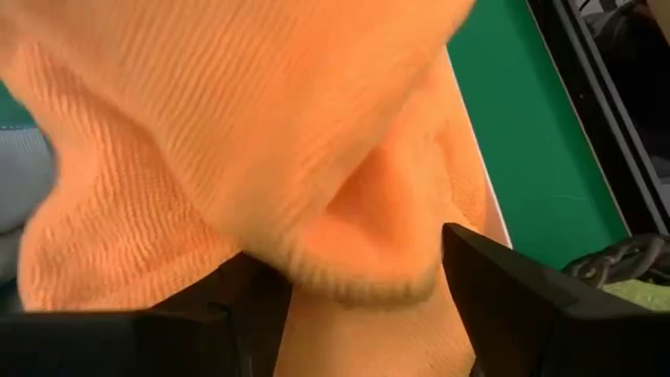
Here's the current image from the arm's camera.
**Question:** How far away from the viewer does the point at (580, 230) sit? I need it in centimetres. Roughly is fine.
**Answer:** 24 centimetres.

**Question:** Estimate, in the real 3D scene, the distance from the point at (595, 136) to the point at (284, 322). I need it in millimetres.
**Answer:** 277 millimetres.

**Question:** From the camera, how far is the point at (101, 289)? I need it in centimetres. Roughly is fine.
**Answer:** 9 centimetres.

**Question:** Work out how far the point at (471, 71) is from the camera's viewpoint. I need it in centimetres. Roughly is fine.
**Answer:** 26 centimetres.

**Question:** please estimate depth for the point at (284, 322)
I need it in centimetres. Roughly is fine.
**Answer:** 9 centimetres.

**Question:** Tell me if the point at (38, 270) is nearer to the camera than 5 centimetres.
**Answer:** No.

